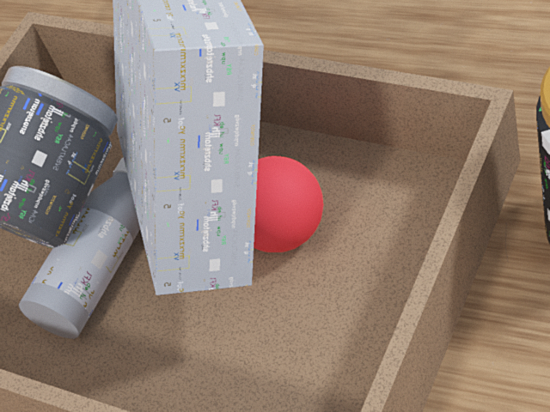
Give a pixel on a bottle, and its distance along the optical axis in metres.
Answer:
(84,259), 0.786 metres

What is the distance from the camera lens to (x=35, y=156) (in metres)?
0.738

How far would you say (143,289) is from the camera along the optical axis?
812 mm

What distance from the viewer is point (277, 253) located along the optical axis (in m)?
0.804

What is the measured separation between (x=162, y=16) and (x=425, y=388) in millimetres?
277

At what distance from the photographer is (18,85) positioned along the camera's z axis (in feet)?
2.481

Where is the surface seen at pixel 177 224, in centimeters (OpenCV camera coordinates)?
(-5.8, 1.1, 67.7)

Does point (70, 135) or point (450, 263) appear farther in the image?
point (70, 135)

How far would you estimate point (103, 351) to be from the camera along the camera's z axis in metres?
0.788

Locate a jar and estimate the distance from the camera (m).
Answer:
(48, 154), 0.741 m

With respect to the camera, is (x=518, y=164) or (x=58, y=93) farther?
(x=518, y=164)

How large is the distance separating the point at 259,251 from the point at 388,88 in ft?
0.479

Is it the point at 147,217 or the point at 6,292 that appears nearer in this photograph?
the point at 147,217

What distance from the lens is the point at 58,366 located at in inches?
31.10

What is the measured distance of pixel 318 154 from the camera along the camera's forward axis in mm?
850

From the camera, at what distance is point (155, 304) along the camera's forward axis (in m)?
0.802

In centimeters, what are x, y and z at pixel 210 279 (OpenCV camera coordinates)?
(-4.0, 4.6, 70.6)

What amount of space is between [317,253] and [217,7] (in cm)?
21.0

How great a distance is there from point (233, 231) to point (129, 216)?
14.6 cm
